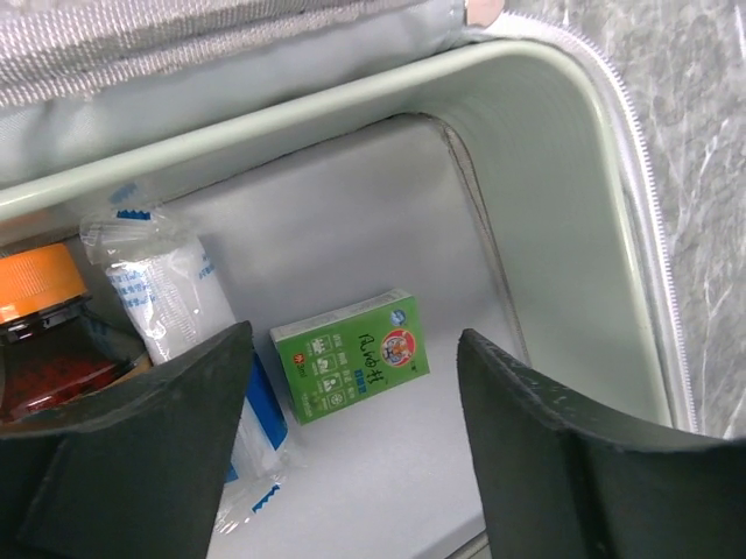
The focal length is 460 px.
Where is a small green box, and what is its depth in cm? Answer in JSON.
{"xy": [343, 355], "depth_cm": 17.1}
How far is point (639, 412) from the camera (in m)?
0.17
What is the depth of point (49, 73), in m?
0.07
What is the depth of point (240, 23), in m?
0.08
